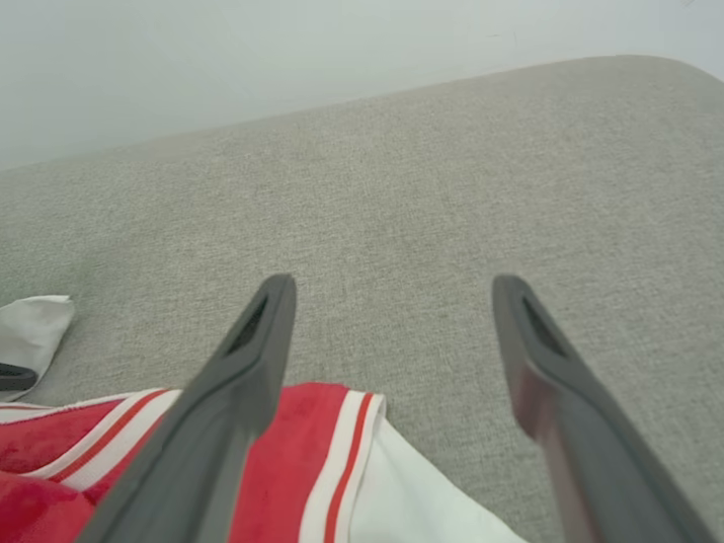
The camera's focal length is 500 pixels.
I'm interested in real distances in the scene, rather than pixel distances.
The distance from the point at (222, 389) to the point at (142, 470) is 16 millimetres.
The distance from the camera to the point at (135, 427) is 190 millimetres.
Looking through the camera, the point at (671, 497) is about 63 millimetres away.
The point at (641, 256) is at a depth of 243 millimetres.
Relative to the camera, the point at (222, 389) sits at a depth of 78 millimetres.
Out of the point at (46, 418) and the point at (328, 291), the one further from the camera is the point at (328, 291).
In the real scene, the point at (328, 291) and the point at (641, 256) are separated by 160 millimetres, point to point.
